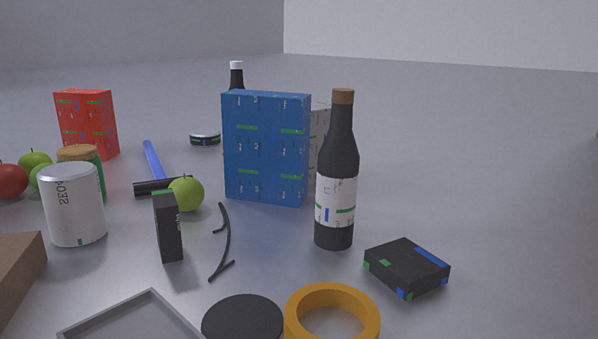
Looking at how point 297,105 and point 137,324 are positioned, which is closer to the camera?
point 137,324

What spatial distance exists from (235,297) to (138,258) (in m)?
0.168

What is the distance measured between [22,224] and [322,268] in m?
0.484

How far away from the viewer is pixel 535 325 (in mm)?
412

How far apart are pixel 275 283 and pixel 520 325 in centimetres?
28.5

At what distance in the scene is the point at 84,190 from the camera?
0.512 m

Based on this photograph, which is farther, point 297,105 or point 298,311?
point 297,105

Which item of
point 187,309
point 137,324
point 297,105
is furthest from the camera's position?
point 297,105

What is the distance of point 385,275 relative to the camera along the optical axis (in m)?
0.468

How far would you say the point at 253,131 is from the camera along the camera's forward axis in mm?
640

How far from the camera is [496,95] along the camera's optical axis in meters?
2.036

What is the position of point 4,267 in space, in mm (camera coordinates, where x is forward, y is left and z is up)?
(409, 328, -109)

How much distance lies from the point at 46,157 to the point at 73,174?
328 millimetres

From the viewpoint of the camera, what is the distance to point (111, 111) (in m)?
0.884

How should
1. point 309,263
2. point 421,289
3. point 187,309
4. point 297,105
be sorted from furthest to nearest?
point 297,105, point 309,263, point 421,289, point 187,309

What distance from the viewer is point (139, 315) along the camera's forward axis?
40.5 cm

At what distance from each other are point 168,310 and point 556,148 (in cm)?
114.9

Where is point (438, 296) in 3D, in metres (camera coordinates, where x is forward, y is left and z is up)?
(0.452, -0.173, -0.157)

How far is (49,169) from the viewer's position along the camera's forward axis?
517mm

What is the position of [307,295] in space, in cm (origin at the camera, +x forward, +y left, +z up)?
(41.6, -1.0, -14.3)

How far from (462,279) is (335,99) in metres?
0.292

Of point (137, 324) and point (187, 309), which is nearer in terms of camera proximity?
point (137, 324)

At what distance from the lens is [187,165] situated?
86.1 cm
